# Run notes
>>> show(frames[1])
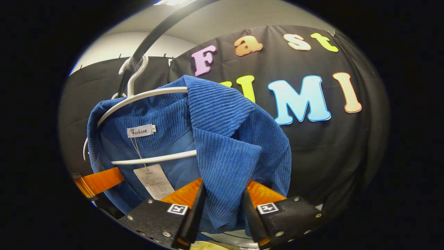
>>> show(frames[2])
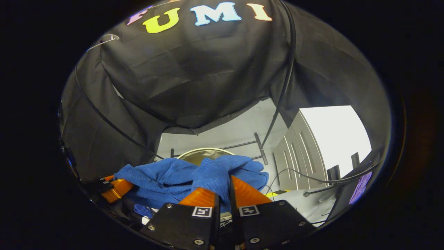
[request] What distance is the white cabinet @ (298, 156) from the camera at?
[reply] 42.2 cm.
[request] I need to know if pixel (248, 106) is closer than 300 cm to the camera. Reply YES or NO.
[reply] YES.
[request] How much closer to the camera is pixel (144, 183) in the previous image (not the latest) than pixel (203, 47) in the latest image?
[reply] 44.4 cm.
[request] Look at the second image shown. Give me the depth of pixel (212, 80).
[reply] 81.4 cm.
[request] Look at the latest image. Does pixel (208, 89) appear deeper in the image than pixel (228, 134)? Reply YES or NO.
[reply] NO.
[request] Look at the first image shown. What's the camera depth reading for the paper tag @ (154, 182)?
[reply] 13.2 cm.
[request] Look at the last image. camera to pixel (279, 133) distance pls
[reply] 94.0 cm.
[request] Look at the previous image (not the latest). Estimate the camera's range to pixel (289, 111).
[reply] 55.2 cm.
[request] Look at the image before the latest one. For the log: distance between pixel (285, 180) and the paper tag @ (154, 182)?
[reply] 20.4 cm.
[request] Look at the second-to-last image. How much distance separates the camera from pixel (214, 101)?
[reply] 10.6 cm.
